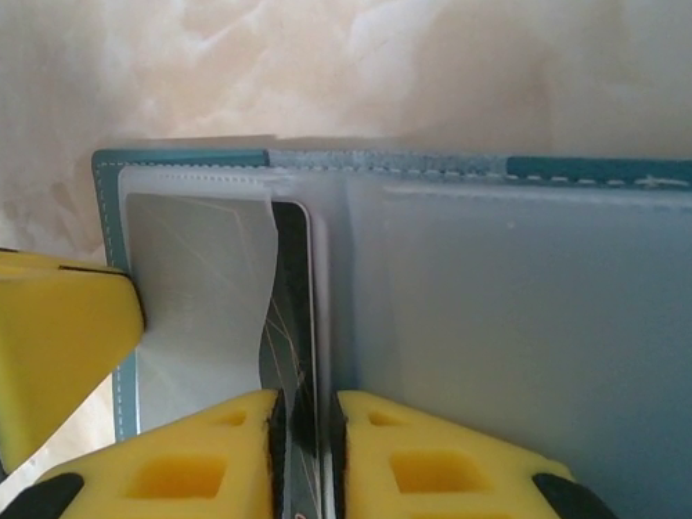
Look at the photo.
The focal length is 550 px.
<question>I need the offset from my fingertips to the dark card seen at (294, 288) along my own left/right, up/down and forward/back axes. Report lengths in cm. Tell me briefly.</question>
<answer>Move 0.3 centimetres left, 2.2 centimetres up and 0.7 centimetres forward.</answer>
